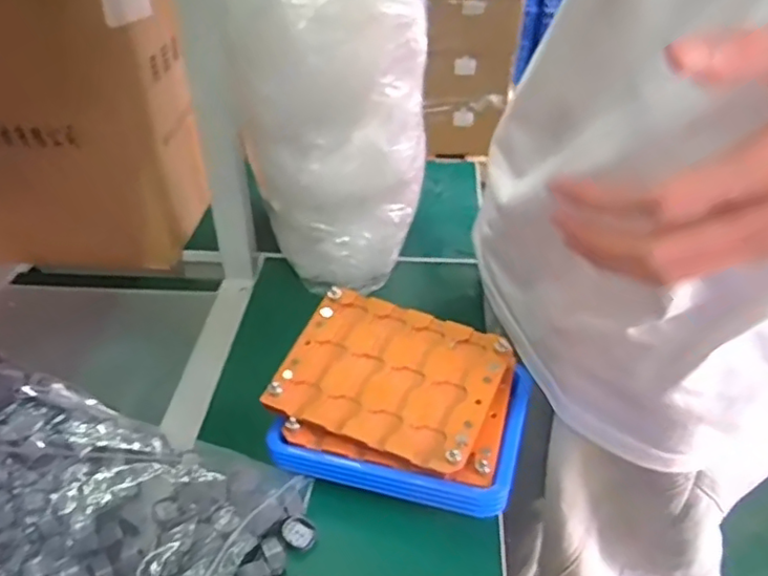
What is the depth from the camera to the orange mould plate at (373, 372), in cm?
57.4
